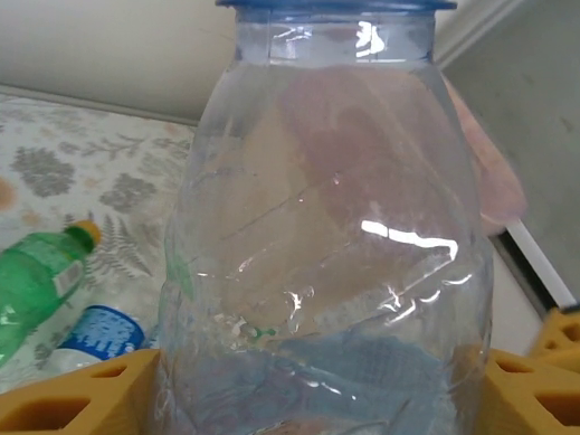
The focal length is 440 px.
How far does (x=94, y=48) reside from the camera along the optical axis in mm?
525

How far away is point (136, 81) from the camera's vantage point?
59.9 centimetres

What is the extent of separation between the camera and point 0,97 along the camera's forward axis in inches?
18.32

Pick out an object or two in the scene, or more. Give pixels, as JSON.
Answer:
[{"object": "clear plastic bottle", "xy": [329, 218]}]

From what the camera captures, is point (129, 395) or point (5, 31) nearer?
point (129, 395)

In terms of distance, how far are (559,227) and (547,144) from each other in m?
0.14

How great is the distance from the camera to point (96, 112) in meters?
0.55

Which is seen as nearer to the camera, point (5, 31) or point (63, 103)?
point (5, 31)

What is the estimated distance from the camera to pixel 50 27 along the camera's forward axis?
47.9 centimetres

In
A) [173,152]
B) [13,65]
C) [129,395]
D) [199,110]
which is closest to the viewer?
[129,395]

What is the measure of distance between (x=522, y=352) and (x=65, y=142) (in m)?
0.81

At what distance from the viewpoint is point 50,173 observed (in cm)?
45.7

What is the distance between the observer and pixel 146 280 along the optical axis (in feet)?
1.52

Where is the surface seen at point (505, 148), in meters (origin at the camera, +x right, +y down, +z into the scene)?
(0.395, -0.127, 0.789)

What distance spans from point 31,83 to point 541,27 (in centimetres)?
79.5

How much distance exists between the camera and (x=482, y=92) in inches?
31.97

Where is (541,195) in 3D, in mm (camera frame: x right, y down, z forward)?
(441, -39, 754)

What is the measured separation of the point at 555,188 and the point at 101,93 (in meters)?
0.73
